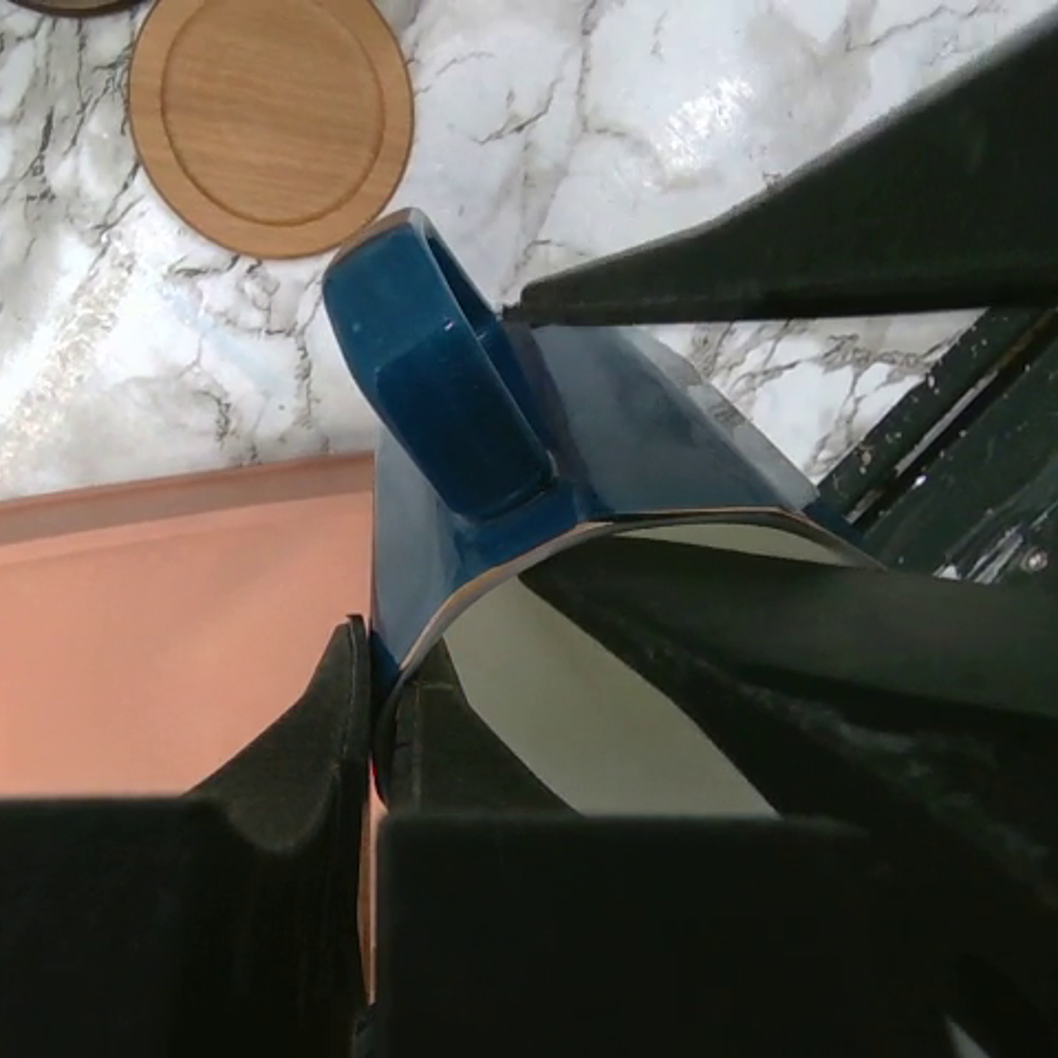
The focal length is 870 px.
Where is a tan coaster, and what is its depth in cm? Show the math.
Position in the image: (270, 104)
Endpoints: (133, 128), (411, 128)
Apparent span = 411 - 133 = 278 px
Actual span ~ 8.8 cm
Distance from the camera = focal length * actual span / apparent span = 870 * 8.8 / 278 = 27.5 cm
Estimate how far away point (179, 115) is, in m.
0.27
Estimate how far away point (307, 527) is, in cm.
31.5
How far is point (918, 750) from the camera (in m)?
0.07
